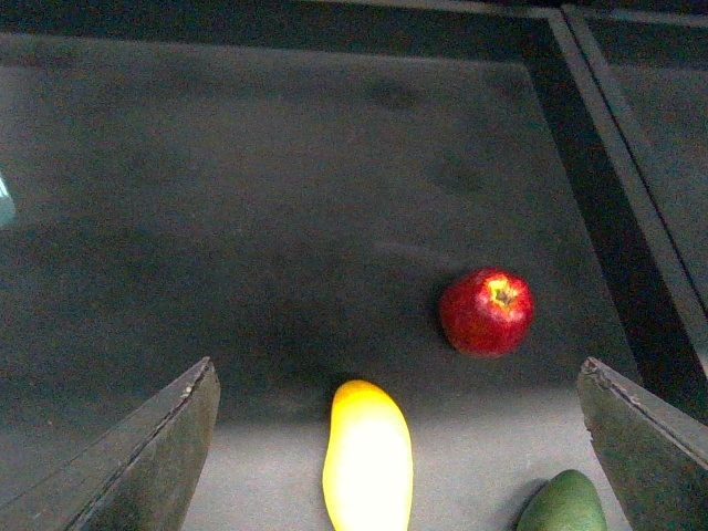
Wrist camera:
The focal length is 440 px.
Question: Hey, could you tell me where the shiny red apple sits relative to the gripper camera? Give me x, y, z in centimetres, with the axes defined as x right, y down, z forward.
Answer: (10.0, 3.2, 33.2)

Question: Report the vector from the camera to the smooth glossy yellow mango as three numbers in centimetres, with axes x right, y down, z forward.
Answer: (0.9, 12.6, 29.5)

